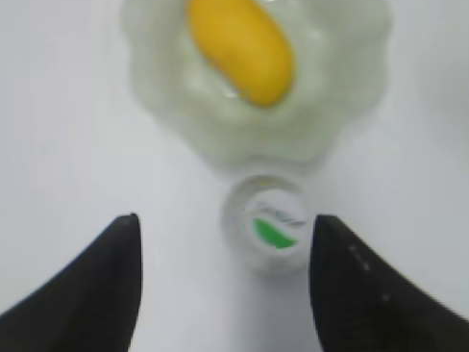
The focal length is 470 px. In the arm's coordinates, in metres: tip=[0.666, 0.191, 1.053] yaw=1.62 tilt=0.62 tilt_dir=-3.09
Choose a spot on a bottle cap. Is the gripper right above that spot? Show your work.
Bottle cap: pixel (276, 229)
Where the gripper would land: (218, 244)
Gap right in the image ≈ 0.048 m
Gap up in the image ≈ 0.013 m
Image right, in the arm's axes = (cos(yaw), sin(yaw)) = (cos(1.62), sin(1.62)) = (-0.049, 0.999)
Image up, in the arm's axes = (-sin(yaw), cos(yaw)) = (-0.999, -0.049)
Move = gap right × image right + gap up × image up = 0.048 × (-0.049, 0.999) + 0.013 × (-0.999, -0.049) = (-0.015, 0.047) m
New position = tip + move = (0.666, 0.191) + (-0.015, 0.047) = (0.651, 0.238) m
Distance to move = √((-0.015)² + 0.047²) = 0.049 m
Lined up (within 0.02 m)? 0.049 ≥ 0.02, so no
